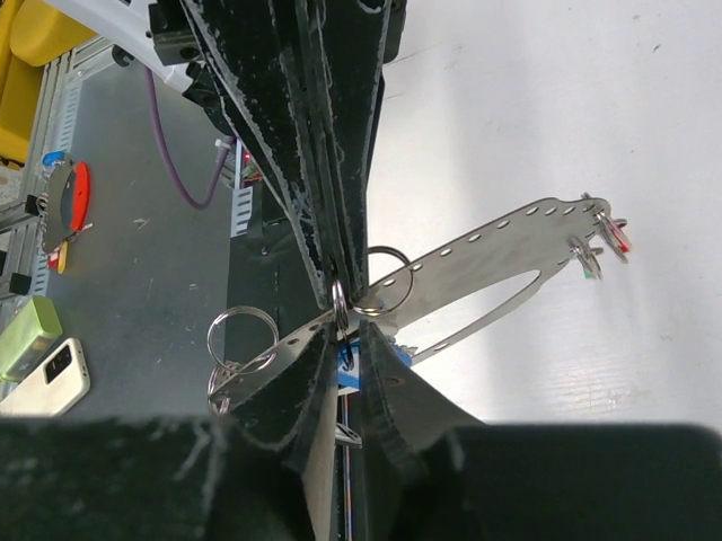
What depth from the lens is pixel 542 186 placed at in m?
0.39

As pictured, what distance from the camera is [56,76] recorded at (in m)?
0.83

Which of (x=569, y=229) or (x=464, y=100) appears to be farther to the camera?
(x=464, y=100)

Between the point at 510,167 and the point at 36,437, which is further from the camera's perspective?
the point at 510,167

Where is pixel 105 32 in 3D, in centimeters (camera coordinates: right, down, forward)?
(-20.6, -19.2, 38.7)

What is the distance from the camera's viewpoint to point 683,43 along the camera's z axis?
1.238 feet

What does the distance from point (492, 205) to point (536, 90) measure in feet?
0.36

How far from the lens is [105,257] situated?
62.7 centimetres

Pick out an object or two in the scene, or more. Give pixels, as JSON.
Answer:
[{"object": "blue tag", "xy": [344, 374]}, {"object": "red-tagged key", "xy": [618, 238]}, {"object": "keyring", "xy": [489, 248]}, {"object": "green-tagged key", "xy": [584, 265]}]

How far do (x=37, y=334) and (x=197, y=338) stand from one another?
249 millimetres

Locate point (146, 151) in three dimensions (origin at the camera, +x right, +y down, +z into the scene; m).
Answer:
(-0.291, -0.161, 0.652)

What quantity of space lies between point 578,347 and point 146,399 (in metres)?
0.43

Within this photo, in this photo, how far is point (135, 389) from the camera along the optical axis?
0.54 metres

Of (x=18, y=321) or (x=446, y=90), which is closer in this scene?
(x=446, y=90)

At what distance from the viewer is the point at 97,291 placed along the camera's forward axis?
613 mm

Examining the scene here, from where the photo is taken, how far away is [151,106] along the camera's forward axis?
2.159 feet

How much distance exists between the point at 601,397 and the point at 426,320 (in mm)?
139

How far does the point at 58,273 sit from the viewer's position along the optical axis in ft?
2.18
